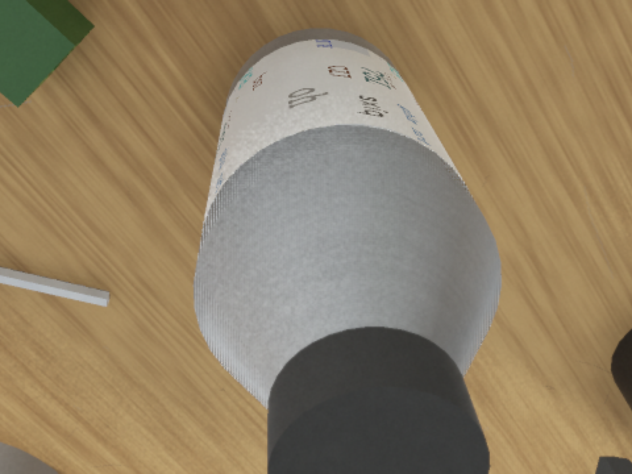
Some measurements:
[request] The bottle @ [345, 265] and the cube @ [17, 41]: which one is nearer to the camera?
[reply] The bottle.
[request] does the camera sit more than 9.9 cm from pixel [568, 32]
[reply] Yes.
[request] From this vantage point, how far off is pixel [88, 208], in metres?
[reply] About 0.233 m.
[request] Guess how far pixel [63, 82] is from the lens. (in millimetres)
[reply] About 213 mm.
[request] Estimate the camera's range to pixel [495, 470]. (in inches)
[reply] About 11.7 in.
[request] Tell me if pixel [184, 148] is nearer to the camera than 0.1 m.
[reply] No.
